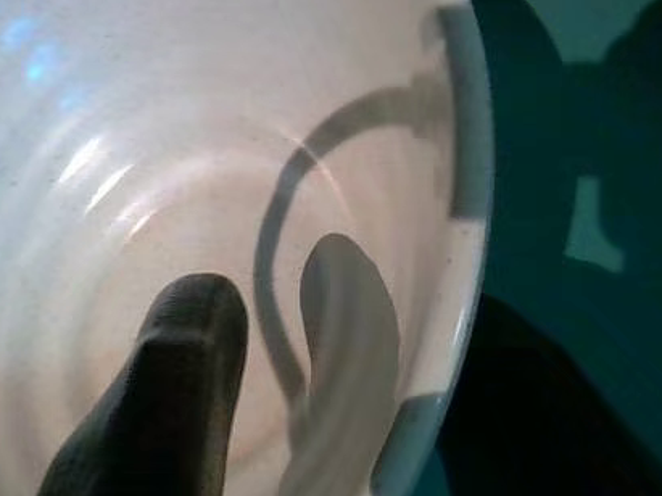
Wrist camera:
Question: The spot at pixel (219,453) is it farther from camera than the spot at pixel (181,263)? Return a boolean.
Answer: false

Question: Please determine how far apart the spot at pixel (76,350) and the spot at pixel (297,81) are. (Unit: cm)
Answer: ~9.0cm

Question: How far off is the spot at pixel (297,81) from whoever took this picture? (Unit: cm)
Answer: ~13.8cm

Question: How far is the spot at pixel (76,350) from where the picture was taken? (Unit: cm)
Answer: ~16.5cm

Question: what depth is the spot at pixel (429,361) at
(Unit: cm)
Answer: ~6.5cm

Question: For this image, determine the depth of the spot at pixel (186,165). (Unit: cm)
Answer: ~16.1cm

Question: From this vantage point, how far off is the spot at pixel (548,385)? (Unit: cm)
Answer: ~7.3cm

Question: Tell me the distance between the spot at pixel (429,361) and the spot at pixel (219,453). (Unit: cm)
Answer: ~2.6cm

